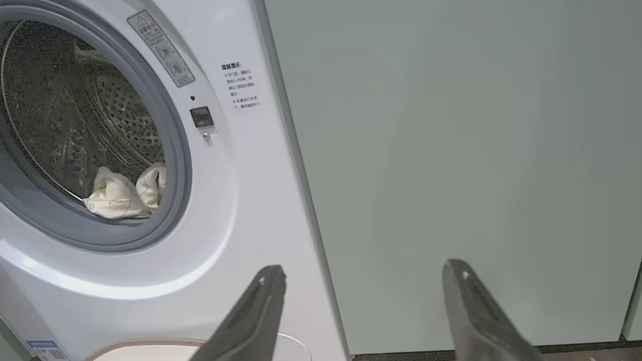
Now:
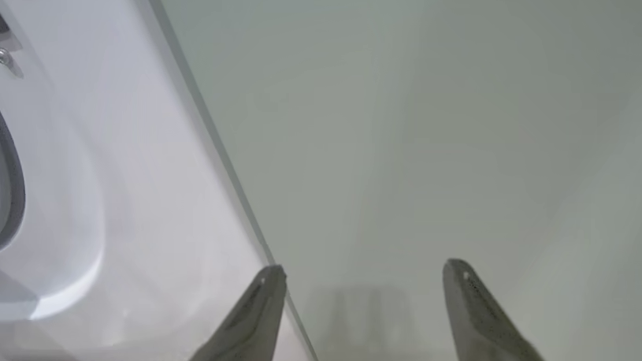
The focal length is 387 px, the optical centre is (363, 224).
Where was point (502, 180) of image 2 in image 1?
[442, 196]
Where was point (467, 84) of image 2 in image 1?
[419, 150]
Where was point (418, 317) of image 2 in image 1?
[406, 289]
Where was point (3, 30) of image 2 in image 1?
[210, 124]
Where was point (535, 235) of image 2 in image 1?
[465, 228]
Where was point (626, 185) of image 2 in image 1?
[506, 198]
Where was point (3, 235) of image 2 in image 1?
[160, 236]
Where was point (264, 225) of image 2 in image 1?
[320, 223]
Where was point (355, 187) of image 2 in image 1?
[369, 201]
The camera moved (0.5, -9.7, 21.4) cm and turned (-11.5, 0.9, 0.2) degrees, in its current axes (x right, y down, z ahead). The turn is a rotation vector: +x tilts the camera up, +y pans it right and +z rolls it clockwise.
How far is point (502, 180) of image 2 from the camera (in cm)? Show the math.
Same point in image 1: (442, 196)
Lens distortion: small
With the camera's turn undone = (442, 196) rotated by (11.5, -0.9, -0.2) degrees = (438, 116)
Parallax in x = 438 - 502 = -64 px
Pixels from centre = 438 - 363 = 75 px
Depth = (focal length * move right - pixels from centre * move ahead) / parallax = (387 * 0.5 - 75 * 21.4) / (-64) = (193.5 - 1605) / (-64) = -1411.5 / (-64) = 22.1 cm
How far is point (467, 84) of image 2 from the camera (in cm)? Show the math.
Same point in image 1: (419, 150)
Lens distortion: small
With the camera's turn undone = (419, 150) rotated by (11.5, -0.9, -0.2) degrees = (416, 65)
Parallax in x = 416 - 467 = -51 px
Pixels from centre = 416 - 363 = 53 px
Depth = (focal length * move right - pixels from centre * move ahead) / parallax = (387 * 0.5 - 53 * 21.4) / (-51) = (193.5 - 1134.2) / (-51) = -940.7 / (-51) = 18.4 cm
